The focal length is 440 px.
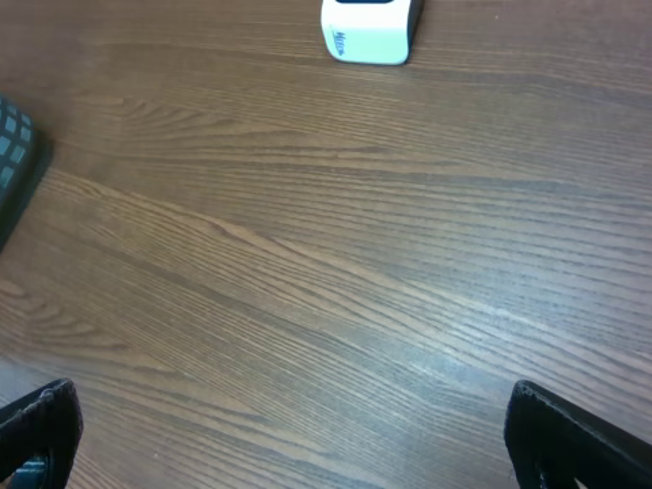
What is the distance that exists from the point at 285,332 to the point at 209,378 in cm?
9.2

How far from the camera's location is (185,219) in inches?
19.45

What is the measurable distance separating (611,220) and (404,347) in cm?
19.7

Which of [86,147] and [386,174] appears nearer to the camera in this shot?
[386,174]

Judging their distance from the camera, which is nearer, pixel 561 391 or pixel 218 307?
pixel 561 391

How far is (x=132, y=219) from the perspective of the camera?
0.517 metres

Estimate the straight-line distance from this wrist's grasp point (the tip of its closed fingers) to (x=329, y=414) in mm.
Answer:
319

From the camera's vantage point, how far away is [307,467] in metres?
0.384

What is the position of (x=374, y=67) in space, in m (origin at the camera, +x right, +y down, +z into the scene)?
(0.051, -0.192, 0.480)

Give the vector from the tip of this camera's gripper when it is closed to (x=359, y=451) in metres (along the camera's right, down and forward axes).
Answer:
(0.035, 0.141, 0.282)

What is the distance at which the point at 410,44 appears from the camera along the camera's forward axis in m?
0.464

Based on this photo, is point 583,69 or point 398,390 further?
point 583,69

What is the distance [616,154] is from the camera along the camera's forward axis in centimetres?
38.8

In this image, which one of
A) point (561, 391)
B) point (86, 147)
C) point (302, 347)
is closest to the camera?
point (561, 391)

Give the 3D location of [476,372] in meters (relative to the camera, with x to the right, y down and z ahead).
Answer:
(0.121, 0.105, 0.369)

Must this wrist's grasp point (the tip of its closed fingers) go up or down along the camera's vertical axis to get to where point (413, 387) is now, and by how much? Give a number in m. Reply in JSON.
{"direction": "down", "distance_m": 0.087}

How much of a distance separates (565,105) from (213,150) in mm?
362

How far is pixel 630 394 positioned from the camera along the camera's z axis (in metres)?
0.338

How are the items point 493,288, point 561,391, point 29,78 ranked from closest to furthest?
point 561,391 → point 493,288 → point 29,78

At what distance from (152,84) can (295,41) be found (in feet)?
0.668

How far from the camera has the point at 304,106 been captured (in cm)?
49.2

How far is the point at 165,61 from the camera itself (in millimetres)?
578

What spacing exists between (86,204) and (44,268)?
3.85 inches

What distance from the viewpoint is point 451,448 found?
0.359 metres

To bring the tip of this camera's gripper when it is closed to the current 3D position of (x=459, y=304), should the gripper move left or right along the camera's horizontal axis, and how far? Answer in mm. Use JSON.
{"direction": "right", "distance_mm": 122}

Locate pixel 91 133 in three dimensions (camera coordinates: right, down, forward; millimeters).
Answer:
(-323, -152, 580)
